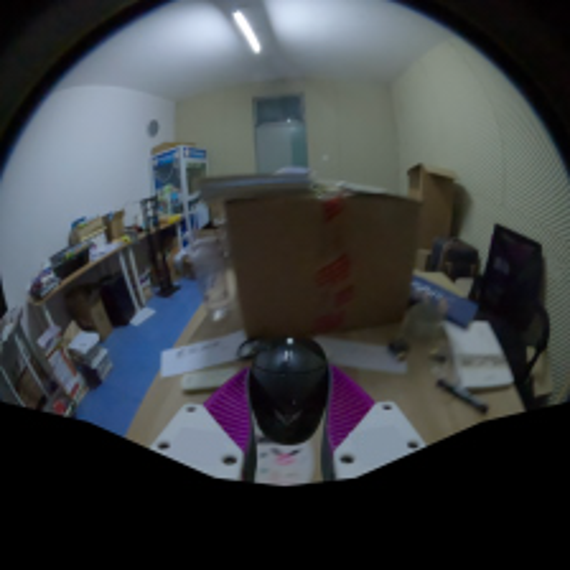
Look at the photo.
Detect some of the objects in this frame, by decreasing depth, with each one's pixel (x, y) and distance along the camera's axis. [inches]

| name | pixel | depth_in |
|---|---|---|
| brown cardboard box | [113, 225] | 70.1 |
| brown cardboard box | [433, 187] | 62.3 |
| black backpack | [456, 258] | 55.1 |
| clear plastic cup | [207, 255] | 20.5 |
| white paper sheet | [194, 357] | 18.1 |
| clear plastic bottle | [423, 332] | 17.8 |
| brown cardboard box | [304, 265] | 17.2 |
| white paper sheet | [370, 357] | 17.0 |

